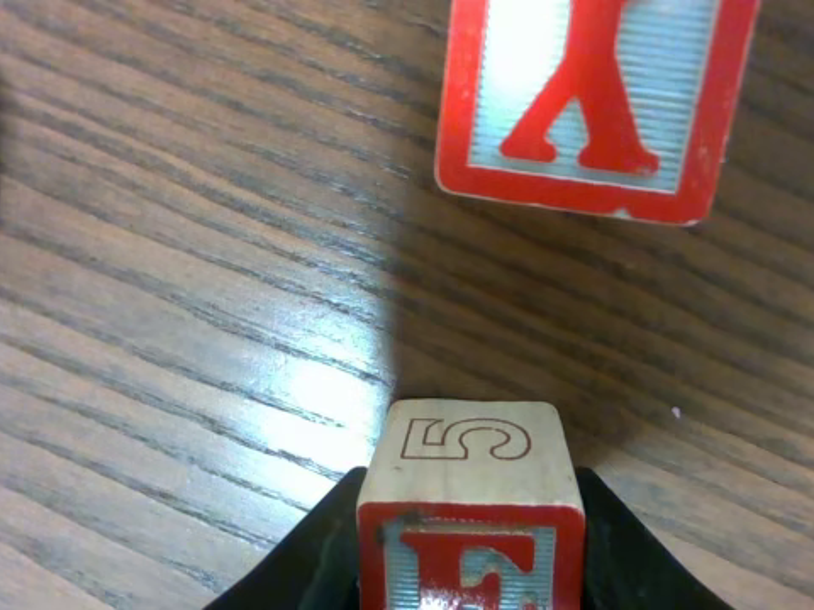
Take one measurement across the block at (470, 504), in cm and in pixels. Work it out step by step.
Physical span: about 2.9 cm
Endpoints: (358, 504), (582, 504)
Span in the image = 582 - 358 = 224 px
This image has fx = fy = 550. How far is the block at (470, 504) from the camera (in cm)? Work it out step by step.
Distance from the camera = focal length * physical span / span in the image = 550 * 2.9 / 224 = 7.1 cm
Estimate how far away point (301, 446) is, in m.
0.105
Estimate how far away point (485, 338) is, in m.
0.097
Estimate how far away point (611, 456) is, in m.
0.101
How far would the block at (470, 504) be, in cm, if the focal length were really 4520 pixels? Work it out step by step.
Distance from the camera = focal length * physical span / span in the image = 4520 * 2.9 / 224 = 58.5 cm
